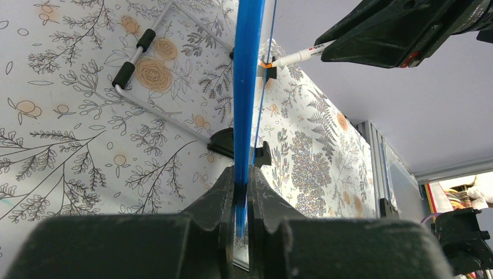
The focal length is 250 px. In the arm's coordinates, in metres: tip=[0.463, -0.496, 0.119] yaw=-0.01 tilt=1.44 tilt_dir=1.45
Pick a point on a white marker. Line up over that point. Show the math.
White marker: pixel (314, 52)
Where the gripper would land: (170, 207)
Gap right in the picture ≈ 0.067 m
Gap up in the picture ≈ 0.138 m
Picture right, in the arm's axes = (cos(yaw), sin(yaw)) = (cos(-0.01), sin(-0.01)) = (1.000, -0.010)
Picture up, in the arm's axes = (-sin(yaw), cos(yaw)) = (0.010, 1.000)
Move = gap right × picture right + gap up × picture up = 0.067 × (1.000, -0.010) + 0.138 × (0.010, 1.000) = (0.068, 0.137) m
Target = tip + move = (0.463, -0.496) + (0.068, 0.137) = (0.531, -0.359) m
Distance to move = √(0.068² + 0.137²) = 0.153 m
Lined up to begin with (within 0.02 m)? 0.153 ≥ 0.02, so no
